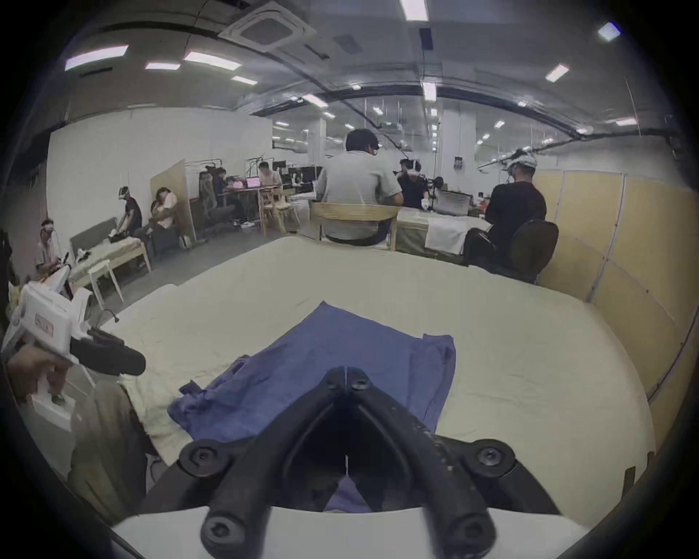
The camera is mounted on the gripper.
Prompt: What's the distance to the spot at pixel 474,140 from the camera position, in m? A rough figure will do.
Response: 4.4 m.

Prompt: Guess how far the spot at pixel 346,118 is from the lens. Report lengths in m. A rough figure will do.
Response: 5.9 m.

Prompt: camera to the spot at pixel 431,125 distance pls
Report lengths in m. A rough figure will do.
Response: 5.2 m.

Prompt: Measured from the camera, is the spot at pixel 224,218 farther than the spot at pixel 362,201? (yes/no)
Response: Yes.

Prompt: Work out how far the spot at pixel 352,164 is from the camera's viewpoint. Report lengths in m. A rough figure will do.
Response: 1.1 m.

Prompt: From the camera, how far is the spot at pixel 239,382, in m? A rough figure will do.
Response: 0.4 m.

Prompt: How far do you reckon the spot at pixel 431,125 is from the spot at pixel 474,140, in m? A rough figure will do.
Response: 1.6 m.

